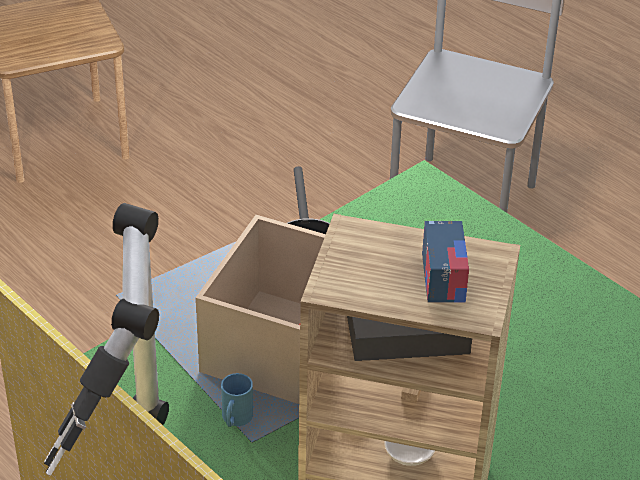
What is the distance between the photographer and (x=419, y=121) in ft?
15.525

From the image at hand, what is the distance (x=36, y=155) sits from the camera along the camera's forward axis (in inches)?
208.86

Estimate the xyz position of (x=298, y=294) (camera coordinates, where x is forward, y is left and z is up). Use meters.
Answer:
(3.407, 0.049, -0.125)

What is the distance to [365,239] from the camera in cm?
267.7

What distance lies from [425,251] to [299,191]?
1017mm

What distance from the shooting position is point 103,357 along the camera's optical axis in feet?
8.341

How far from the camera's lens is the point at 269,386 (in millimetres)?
3189

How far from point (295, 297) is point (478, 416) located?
0.776m

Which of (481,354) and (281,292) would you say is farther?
(281,292)

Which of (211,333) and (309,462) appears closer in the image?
(309,462)

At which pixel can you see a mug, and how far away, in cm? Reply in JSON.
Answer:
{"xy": [237, 399], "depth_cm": 308.2}

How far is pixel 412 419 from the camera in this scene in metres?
2.743

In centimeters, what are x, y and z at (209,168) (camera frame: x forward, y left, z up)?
(526.5, 39.0, 25.3)

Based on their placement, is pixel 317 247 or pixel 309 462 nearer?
pixel 309 462

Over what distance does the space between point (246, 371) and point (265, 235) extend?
32.8 centimetres

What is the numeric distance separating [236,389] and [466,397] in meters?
0.703

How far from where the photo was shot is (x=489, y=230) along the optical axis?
143.47 inches

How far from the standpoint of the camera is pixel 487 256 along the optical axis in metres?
2.647
